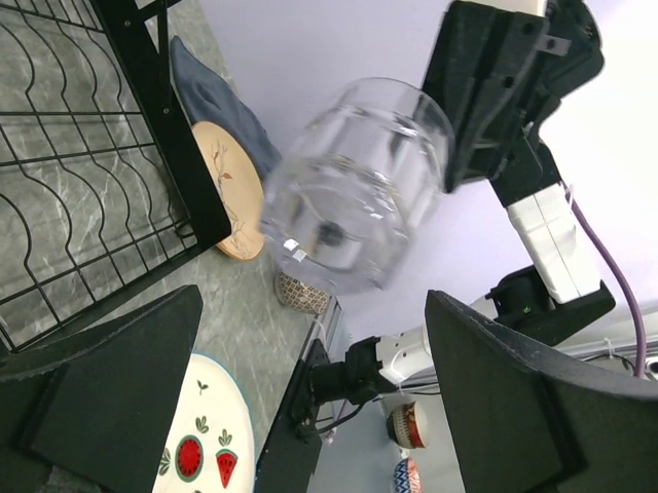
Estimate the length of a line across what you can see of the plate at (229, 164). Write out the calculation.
True size ≈ 20.5 cm
Opposite edges: (220, 127), (249, 259)
Apparent size = sqrt((249 - 220)^2 + (259 - 127)^2) = 135 px
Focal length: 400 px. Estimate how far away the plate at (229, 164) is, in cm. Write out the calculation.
Distance = focal length * true size / apparent size = 400 * 20.5 / 135 = 60.7 cm
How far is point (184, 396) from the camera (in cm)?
41.1
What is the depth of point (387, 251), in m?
0.157
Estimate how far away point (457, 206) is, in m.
0.830
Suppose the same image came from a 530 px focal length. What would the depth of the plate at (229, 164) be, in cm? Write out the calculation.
Distance = focal length * true size / apparent size = 530 * 20.5 / 135 = 80.5 cm
